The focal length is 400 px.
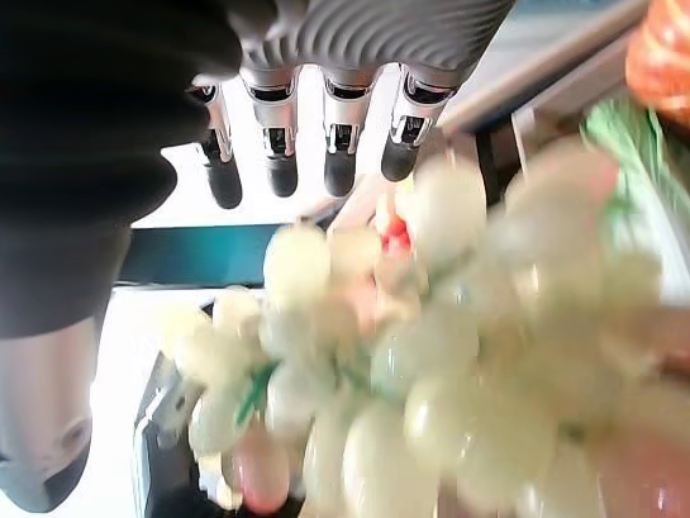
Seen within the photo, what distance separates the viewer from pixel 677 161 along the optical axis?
0.452 metres

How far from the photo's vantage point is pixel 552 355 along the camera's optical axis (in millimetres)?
86

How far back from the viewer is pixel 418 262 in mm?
108

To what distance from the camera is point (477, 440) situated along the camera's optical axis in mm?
84

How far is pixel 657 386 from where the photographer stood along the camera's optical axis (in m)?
0.099

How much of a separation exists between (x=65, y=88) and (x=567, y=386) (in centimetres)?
10.5

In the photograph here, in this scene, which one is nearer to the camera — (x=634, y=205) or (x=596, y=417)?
(x=596, y=417)

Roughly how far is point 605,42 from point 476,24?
0.611m

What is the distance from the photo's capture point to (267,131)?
0.149 m

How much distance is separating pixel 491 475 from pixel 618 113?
527 millimetres

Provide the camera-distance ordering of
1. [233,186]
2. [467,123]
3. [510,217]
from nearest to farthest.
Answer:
[510,217]
[233,186]
[467,123]

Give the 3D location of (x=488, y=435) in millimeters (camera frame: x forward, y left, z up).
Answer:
(85, -31, -38)

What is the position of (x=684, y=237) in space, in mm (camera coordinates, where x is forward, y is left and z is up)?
(413, -328, 19)

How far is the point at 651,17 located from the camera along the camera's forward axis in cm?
44.9

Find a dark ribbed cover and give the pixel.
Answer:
[43,123]

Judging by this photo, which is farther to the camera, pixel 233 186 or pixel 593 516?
pixel 233 186

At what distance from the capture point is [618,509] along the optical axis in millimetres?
97
